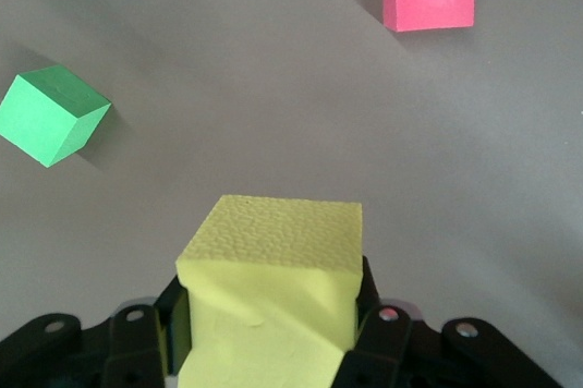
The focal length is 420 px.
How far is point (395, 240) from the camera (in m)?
0.465
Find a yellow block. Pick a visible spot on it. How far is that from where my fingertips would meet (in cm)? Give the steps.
Where the fingertips would meet: at (276, 292), depth ~ 16.4 cm
Yellow block: at (269, 269), depth ~ 12.6 cm
Forward = object depth - fingertip depth = 12.6 - 16.4 = -3.8 cm
Right of the fingertips ~ 0.0 cm
Down from the fingertips ~ -2.1 cm
Total distance = sqrt(forward**2 + right**2 + down**2) = sqrt((-3.8)**2 + 0.0**2 + (-2.1)**2) = 4.3 cm
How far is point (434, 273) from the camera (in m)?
0.478
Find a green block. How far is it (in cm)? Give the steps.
Pixel: (49, 113)
Edges: (11, 86), (87, 139)
Apparent span = sqrt((87 - 11)**2 + (139 - 86)**2) = 93 px
True span ~ 8.1 cm
Distance from the camera = focal length * true span / apparent span = 420 * 8.1 / 93 = 36.6 cm
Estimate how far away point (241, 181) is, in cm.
44.5
